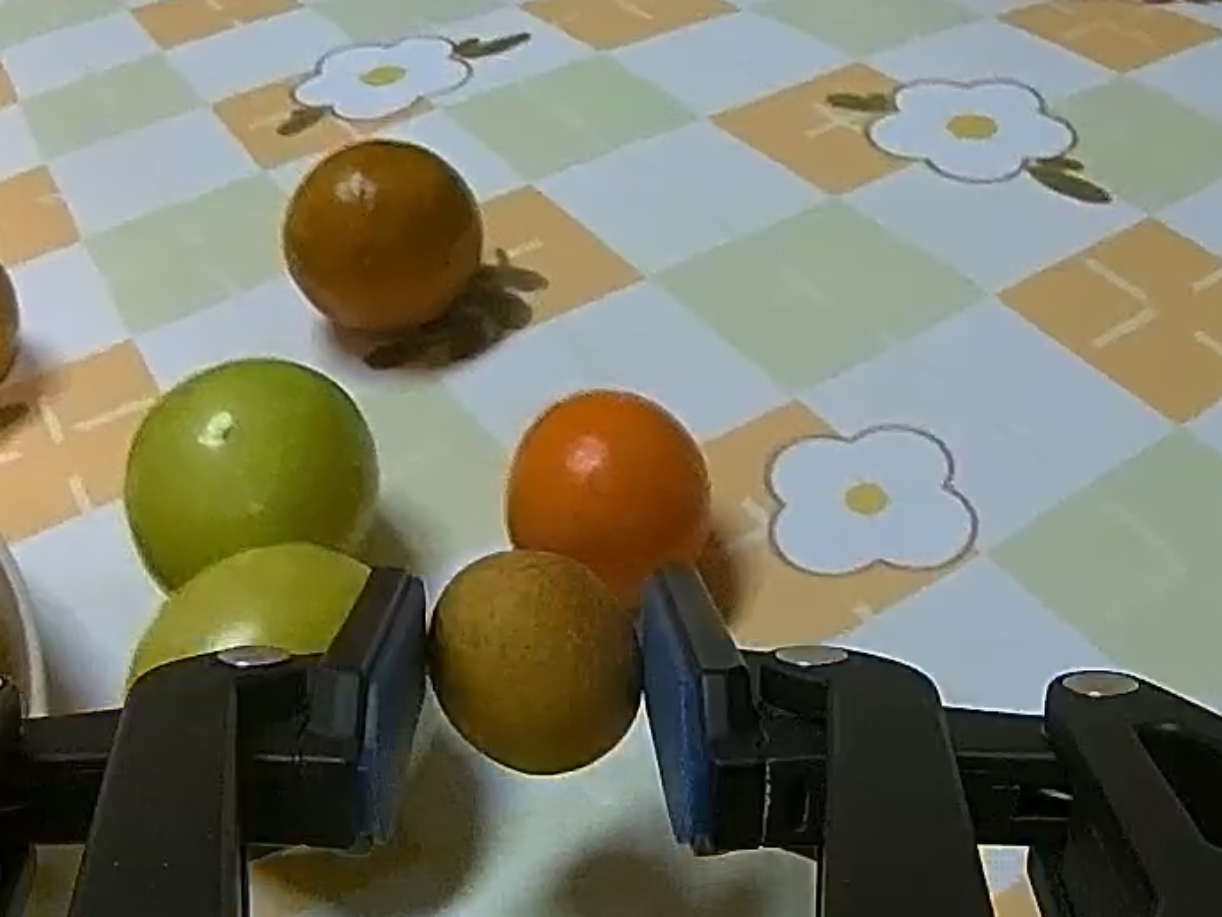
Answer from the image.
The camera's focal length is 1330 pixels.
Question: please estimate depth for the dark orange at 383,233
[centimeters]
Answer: 28.1 centimeters.

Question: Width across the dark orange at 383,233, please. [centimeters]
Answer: 4.4 centimeters.

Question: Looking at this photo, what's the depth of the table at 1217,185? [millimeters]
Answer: 311 millimeters.

